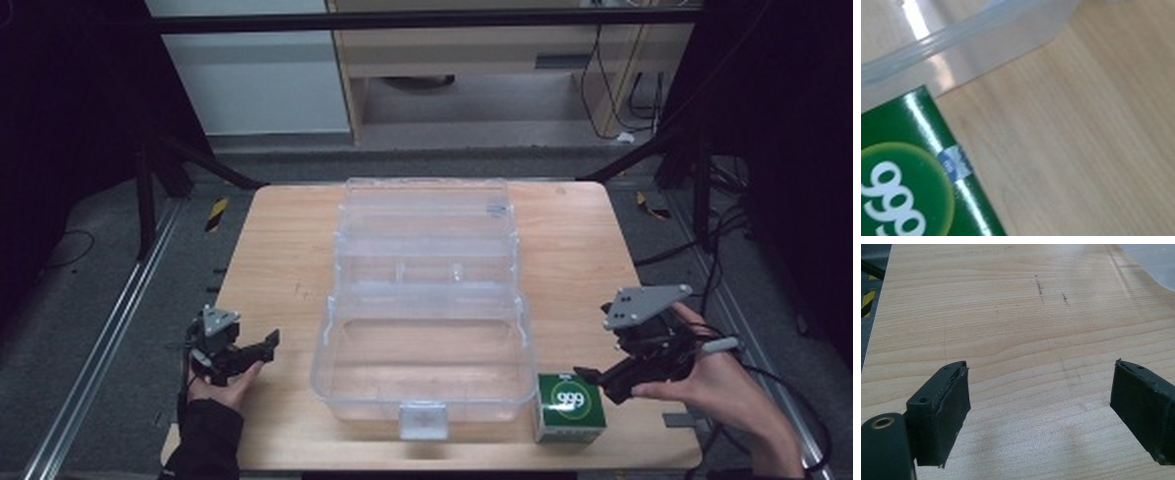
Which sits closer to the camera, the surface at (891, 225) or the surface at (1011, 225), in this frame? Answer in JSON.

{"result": "surface at (891, 225)"}

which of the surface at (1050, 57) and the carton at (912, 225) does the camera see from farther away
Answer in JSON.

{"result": "surface at (1050, 57)"}

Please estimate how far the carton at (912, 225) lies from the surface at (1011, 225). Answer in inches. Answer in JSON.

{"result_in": 3.7}

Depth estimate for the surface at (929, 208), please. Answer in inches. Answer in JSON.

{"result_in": 7.0}

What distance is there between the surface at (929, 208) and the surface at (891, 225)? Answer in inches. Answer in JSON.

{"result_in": 0.7}

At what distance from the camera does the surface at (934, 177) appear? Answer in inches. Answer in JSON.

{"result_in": 7.1}

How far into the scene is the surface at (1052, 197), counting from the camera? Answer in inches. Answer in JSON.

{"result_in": 10.5}

